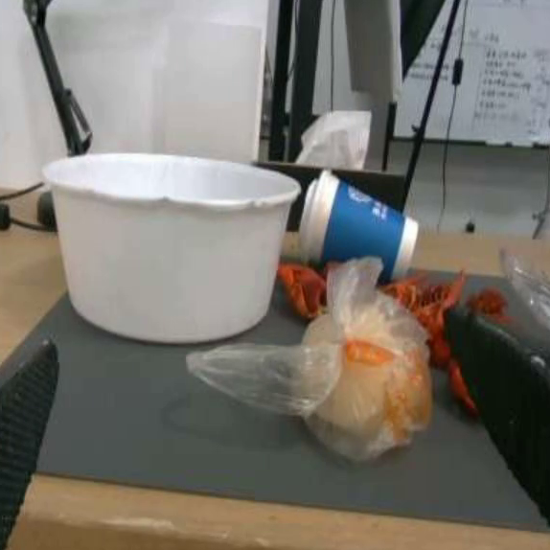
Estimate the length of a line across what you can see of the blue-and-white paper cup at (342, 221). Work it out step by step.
Actual span ≈ 12.7 cm
Edges: (302, 212), (415, 238)
Span in pixels = sqrt((415 - 302)^2 + (238 - 212)^2) = 116 px
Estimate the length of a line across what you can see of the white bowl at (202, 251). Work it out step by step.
Actual span ≈ 18.3 cm
Edges: (60, 241), (279, 257)
Span in pixels = sqrt((279 - 60)^2 + (257 - 241)^2) = 220 px
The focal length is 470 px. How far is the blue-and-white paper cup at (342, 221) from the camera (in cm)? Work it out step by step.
Distance from the camera = focal length * actual span / span in pixels = 470 * 12.7 / 116 = 51.5 cm
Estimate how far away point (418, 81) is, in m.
2.396
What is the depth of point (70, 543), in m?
0.232
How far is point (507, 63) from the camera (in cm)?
232.6
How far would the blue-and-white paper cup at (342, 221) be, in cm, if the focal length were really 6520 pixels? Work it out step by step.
Distance from the camera = focal length * actual span / span in pixels = 6520 * 12.7 / 116 = 713.8 cm
